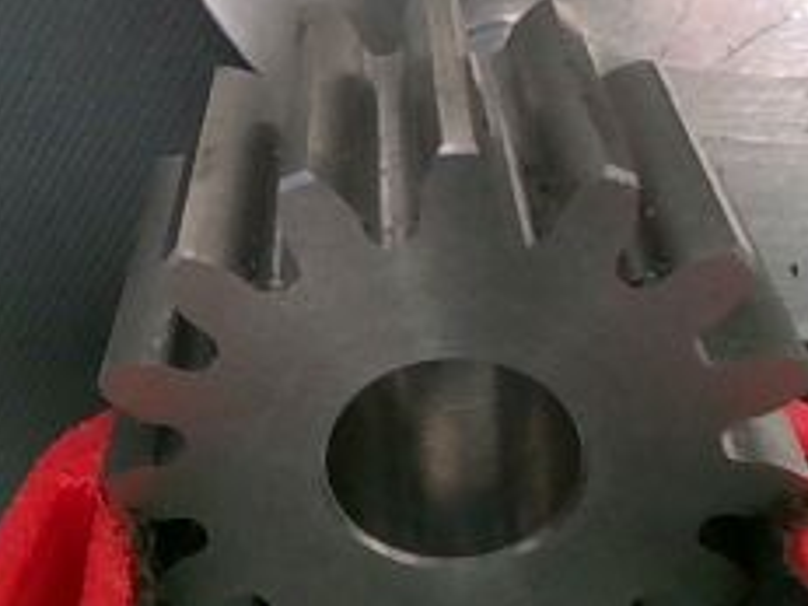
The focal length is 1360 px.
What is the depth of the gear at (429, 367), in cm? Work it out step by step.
True size ~ 3.8 cm
Opposite edges: (147, 518), (725, 211)
Size in the image = sqrt((725 - 147)**2 + (518 - 211)**2) = 654 px
Depth = focal length * true size / size in the image = 1360 * 3.8 / 654 = 7.9 cm
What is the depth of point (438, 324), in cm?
7.5
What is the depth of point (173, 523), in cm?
8.3
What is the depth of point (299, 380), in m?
0.077
